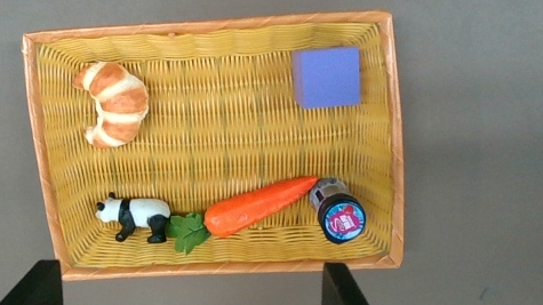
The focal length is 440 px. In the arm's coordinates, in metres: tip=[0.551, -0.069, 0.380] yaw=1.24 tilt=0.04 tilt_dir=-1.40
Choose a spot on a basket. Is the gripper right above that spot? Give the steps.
Basket: at (224, 133)
Going straight down, the gripper lands at: (221, 139)
Gap right in the image: about 0.004 m
Gap up in the image: about 0.008 m
Image right, in the arm's axes = (cos(yaw), sin(yaw)) = (cos(1.24), sin(1.24)) = (0.325, 0.946)
Image up, in the arm's axes = (-sin(yaw), cos(yaw)) = (-0.946, 0.325)
Move = gap right * image right + gap up * image up = 0.004 * (0.325, 0.946) + 0.008 * (-0.946, 0.325) = (-0.006, 0.006) m
New position = tip + move = (0.551, -0.069) + (-0.006, 0.006) = (0.545, -0.063) m
Length of the move = sqrt((-0.006)^2 + 0.006^2) = 0.008 m
Lined up (within 0.02 m)? 0.008 < 0.02, so yes
